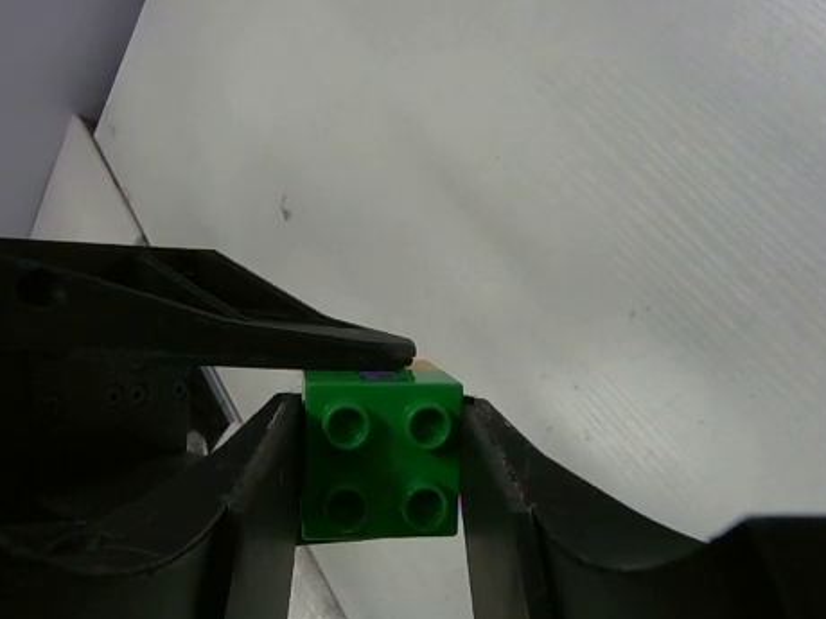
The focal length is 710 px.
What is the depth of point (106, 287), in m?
0.149
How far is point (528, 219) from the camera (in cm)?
34.4
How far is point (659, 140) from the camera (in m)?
0.300
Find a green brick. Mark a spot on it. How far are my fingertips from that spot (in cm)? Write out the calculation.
Where the fingertips would meet: pixel (381, 410), depth ≈ 14.9 cm
Green brick: pixel (381, 465), depth ≈ 13.8 cm
Ahead = object depth - fingertip depth = 13.8 - 14.9 = -1.1 cm
Right of the fingertips ≈ 0.0 cm
Down from the fingertips ≈ 0.9 cm
Straight-line distance = sqrt(ahead^2 + right^2 + down^2) = sqrt((-1.1)^2 + 0.0^2 + 0.9^2) = 1.4 cm
